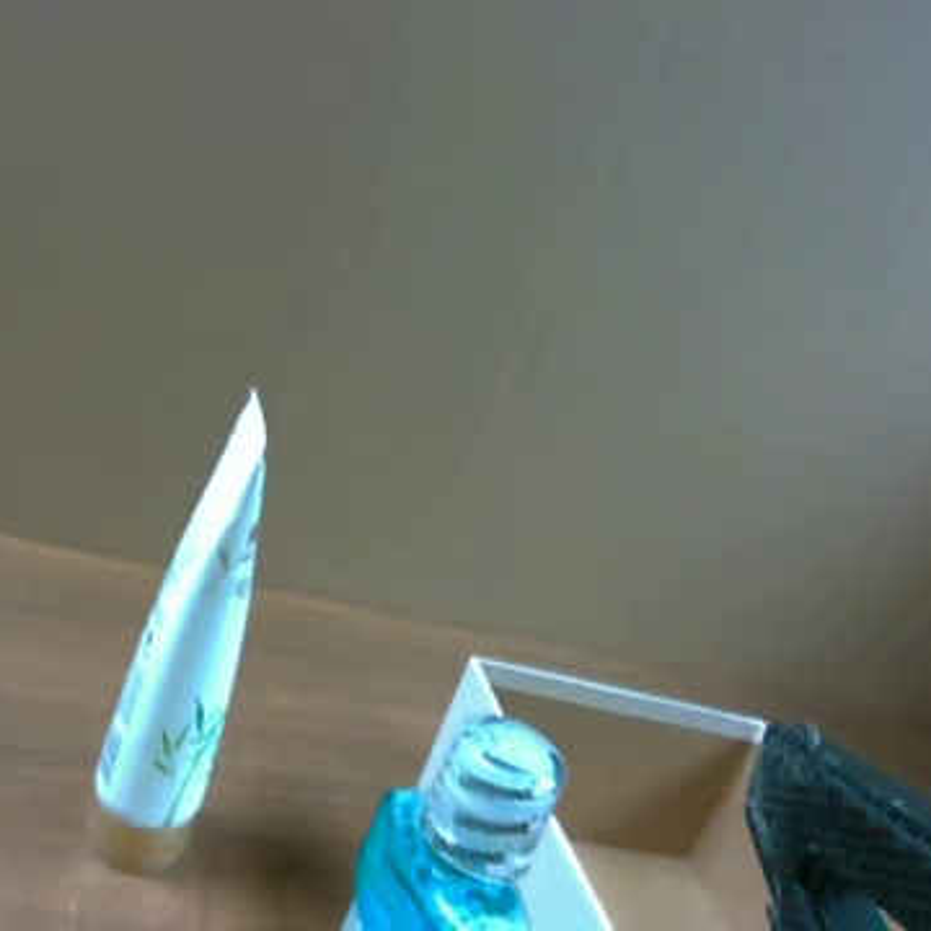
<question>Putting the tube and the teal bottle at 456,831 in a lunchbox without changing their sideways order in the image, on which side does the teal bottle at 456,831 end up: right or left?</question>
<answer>right</answer>
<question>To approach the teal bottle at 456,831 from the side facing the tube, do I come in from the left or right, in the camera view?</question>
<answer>left</answer>
